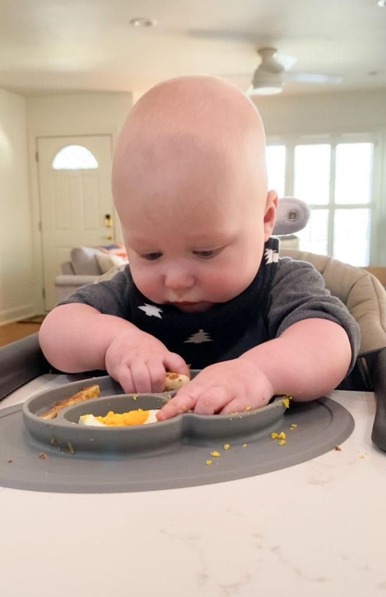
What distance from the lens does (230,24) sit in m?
4.08

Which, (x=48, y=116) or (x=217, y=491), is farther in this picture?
(x=48, y=116)

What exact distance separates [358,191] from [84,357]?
6.17m

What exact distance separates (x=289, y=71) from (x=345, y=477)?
5.62m

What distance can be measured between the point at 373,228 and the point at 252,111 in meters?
6.06

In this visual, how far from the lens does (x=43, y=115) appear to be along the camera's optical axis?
6.17m

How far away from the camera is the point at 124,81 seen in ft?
18.3

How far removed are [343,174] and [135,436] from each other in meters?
6.37

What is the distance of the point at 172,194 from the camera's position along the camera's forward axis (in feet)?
1.83

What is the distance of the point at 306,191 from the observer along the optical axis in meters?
6.34

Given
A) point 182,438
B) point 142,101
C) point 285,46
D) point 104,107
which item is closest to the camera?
point 182,438

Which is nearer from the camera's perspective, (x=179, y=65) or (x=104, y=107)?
(x=179, y=65)

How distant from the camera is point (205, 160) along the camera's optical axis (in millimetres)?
563

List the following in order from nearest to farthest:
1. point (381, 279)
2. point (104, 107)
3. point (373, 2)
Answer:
point (381, 279) < point (373, 2) < point (104, 107)

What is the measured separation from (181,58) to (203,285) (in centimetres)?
478

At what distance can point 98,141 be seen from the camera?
20.1 ft

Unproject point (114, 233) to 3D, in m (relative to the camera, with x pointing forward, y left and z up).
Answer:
(6.21, 0.95, 0.78)

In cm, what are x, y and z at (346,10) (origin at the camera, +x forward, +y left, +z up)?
(379, -113, 212)

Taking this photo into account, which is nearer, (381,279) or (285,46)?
(381,279)

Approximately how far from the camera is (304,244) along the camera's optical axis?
21.0ft

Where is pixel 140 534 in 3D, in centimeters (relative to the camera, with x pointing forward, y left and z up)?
(31, 3, -14)

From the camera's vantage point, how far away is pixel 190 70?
5293 mm

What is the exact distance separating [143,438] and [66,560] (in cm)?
14
